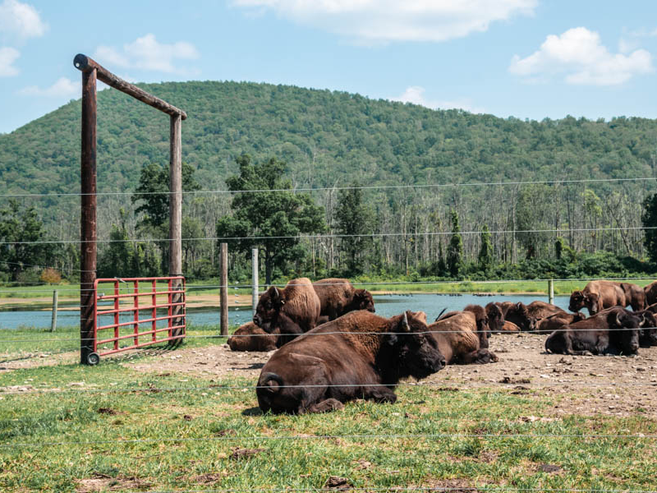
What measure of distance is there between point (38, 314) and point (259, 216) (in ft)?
62.2

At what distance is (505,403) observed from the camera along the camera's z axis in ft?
25.7

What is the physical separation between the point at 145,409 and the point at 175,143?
34.0 feet

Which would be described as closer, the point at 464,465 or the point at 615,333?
the point at 464,465

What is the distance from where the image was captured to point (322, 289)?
12724mm

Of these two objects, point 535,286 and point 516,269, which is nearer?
point 516,269

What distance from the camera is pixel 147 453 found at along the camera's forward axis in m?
5.64

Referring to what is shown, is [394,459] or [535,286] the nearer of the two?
[394,459]

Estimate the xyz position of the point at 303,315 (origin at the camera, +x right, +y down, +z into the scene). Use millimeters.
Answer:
(-498, 1384, 12420)

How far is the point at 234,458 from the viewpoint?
211 inches

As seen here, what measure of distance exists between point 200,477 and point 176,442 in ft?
4.24

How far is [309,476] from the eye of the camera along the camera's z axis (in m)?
4.83

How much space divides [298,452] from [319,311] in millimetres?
7200

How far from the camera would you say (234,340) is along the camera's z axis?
14753mm

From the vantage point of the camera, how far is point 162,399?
8.35m

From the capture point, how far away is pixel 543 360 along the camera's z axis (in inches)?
476

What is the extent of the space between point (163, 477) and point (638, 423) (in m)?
4.83

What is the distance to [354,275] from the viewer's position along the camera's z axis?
40.5ft

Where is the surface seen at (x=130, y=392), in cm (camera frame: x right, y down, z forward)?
(-286, 212, 909)

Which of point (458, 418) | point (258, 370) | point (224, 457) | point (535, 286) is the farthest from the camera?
point (535, 286)

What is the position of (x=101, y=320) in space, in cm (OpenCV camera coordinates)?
(-1169, 379, 3232)

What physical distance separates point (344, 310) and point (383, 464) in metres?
7.66

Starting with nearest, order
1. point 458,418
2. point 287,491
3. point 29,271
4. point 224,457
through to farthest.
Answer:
1. point 287,491
2. point 224,457
3. point 458,418
4. point 29,271
